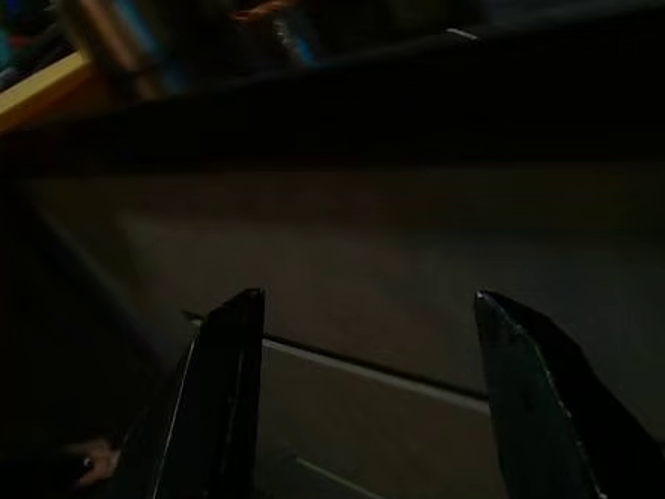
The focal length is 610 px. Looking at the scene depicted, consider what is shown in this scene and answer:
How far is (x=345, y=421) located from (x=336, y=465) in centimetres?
10.8

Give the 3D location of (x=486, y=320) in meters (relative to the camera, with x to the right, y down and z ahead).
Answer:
(0.027, 0.013, 0.109)

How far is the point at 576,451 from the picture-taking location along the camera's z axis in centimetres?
7.5

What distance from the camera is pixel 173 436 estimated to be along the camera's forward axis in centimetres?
7.3

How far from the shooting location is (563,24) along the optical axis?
0.635 feet

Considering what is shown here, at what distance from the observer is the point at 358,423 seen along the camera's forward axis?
503mm

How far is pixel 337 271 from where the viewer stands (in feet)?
1.25

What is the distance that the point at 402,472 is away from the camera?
0.53m

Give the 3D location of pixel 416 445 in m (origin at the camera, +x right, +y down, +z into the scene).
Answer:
(0.063, 0.150, 0.476)

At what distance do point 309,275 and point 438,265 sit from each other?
0.10 meters

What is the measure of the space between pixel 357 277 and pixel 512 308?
0.27 metres

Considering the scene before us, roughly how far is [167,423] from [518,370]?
5.2 centimetres

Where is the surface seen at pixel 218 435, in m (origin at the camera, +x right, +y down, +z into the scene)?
(-0.014, 0.022, 0.075)

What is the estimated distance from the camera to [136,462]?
0.234 feet

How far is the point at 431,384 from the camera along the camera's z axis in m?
0.41

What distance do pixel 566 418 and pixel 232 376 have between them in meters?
0.04

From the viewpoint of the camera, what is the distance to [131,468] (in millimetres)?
71

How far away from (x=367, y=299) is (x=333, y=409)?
6.50 inches
